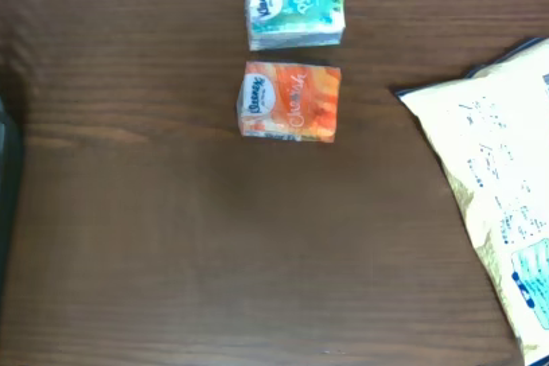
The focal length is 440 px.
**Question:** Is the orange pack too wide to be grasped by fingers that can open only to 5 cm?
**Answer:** Yes

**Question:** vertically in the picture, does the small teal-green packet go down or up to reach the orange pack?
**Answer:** Down

